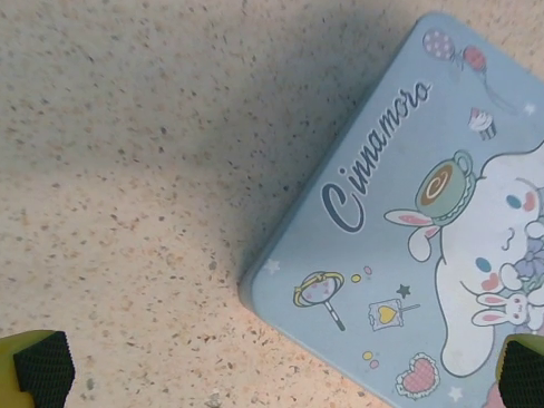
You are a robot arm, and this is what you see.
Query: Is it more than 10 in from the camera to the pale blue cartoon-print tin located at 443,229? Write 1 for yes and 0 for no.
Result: 0
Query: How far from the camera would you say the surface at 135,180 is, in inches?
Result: 9.7 in
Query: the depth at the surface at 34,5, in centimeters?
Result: 25.7 cm
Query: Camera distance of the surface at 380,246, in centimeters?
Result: 18.4 cm
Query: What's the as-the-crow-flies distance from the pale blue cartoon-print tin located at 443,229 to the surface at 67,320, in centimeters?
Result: 19.2 cm
